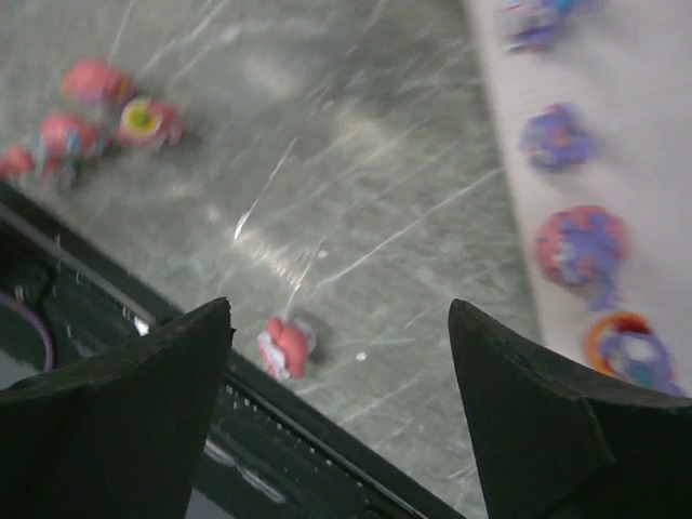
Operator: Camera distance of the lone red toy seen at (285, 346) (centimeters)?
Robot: 37.2 centimeters.
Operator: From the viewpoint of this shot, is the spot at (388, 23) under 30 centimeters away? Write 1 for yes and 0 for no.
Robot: 0
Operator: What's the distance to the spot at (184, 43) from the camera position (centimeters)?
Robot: 42.2 centimeters.
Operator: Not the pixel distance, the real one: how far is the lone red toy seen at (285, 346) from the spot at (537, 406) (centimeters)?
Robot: 31.3 centimeters.
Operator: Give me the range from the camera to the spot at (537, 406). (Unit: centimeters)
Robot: 7.7 centimeters.
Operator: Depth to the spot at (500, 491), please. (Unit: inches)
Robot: 3.8 inches.
